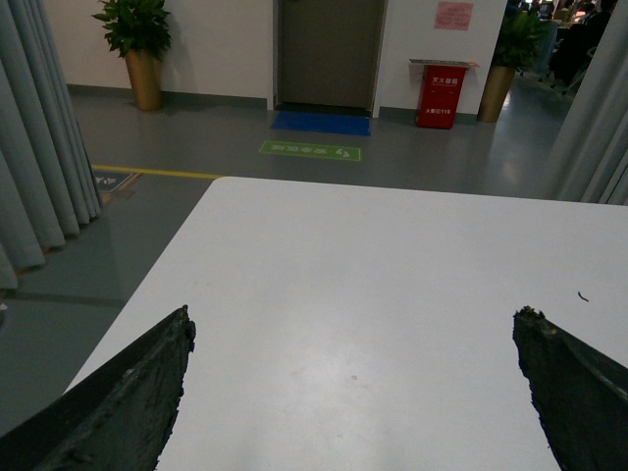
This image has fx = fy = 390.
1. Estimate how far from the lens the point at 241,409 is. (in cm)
32.0
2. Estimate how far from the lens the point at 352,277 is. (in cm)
49.4
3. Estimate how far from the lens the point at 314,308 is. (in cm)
43.8
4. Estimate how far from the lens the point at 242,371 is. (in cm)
35.7
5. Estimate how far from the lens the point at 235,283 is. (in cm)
47.5
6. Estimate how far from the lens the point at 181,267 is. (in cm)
50.0
